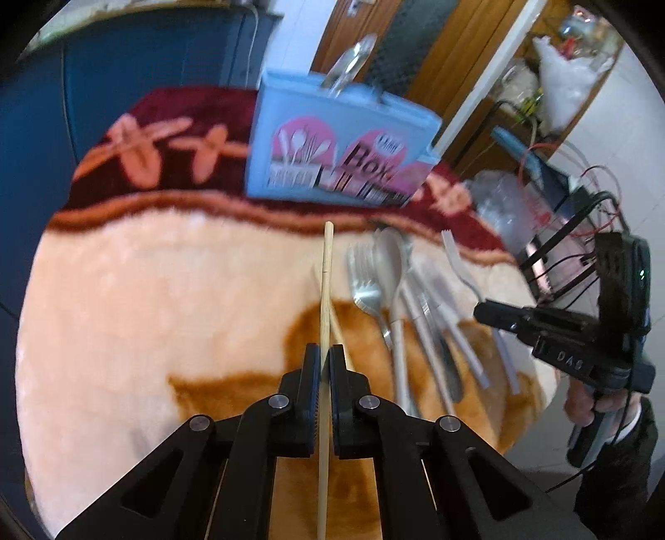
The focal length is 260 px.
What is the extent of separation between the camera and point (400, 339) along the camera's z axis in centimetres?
17.2

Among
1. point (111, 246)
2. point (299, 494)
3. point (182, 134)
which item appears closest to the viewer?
point (299, 494)

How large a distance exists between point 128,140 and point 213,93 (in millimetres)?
192

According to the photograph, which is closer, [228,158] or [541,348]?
[541,348]

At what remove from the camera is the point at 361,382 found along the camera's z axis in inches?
3.82

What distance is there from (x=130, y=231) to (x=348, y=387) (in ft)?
0.62

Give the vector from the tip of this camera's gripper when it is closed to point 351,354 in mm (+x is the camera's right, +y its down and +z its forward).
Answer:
(17, 12, 36)

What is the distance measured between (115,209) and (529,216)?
679 mm

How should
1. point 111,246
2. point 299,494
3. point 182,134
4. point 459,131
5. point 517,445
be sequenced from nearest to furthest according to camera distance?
point 299,494 → point 111,246 → point 517,445 → point 182,134 → point 459,131

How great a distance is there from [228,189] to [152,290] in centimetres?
11.9

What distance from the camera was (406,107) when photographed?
22.2 cm

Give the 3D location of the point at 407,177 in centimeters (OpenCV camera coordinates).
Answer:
(8.4, -11.1, 24.2)

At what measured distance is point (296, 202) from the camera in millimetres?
224

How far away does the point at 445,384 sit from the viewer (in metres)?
0.17

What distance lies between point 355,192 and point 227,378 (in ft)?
0.65

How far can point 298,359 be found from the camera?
0.506 feet

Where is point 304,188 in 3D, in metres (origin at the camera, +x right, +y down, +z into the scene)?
(-0.020, -0.087, 0.222)

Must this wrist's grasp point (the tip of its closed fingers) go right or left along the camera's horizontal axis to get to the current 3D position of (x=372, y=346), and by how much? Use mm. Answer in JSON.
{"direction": "right", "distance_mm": 32}

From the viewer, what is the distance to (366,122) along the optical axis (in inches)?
6.76

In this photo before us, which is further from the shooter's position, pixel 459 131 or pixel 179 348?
pixel 459 131

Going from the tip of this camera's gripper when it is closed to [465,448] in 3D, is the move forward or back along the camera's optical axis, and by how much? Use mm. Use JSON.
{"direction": "back", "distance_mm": 76}

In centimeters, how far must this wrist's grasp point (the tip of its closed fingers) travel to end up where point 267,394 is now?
4.6

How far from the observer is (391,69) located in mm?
978

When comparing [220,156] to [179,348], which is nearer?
[179,348]

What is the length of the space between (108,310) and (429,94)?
5.252 feet

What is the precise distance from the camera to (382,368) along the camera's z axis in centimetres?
16.8

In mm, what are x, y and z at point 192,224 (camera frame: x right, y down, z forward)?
(-104, -46, 175)
